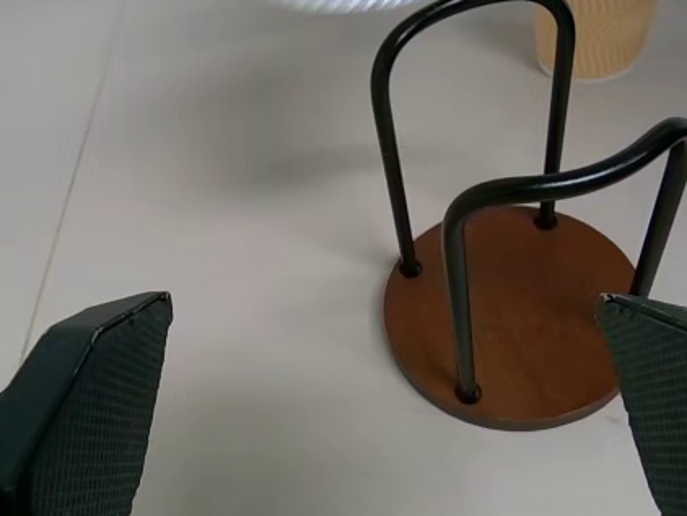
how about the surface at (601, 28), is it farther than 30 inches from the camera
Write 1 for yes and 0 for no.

0

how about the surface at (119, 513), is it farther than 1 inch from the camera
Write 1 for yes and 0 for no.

1

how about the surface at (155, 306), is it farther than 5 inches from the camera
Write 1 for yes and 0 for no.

0

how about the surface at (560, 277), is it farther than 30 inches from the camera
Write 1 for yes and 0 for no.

0

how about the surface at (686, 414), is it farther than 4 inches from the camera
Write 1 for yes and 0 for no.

0

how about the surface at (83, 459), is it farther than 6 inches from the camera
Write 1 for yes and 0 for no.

0

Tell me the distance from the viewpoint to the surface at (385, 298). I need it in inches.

11.1 inches

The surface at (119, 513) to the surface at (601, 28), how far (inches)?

12.8 inches

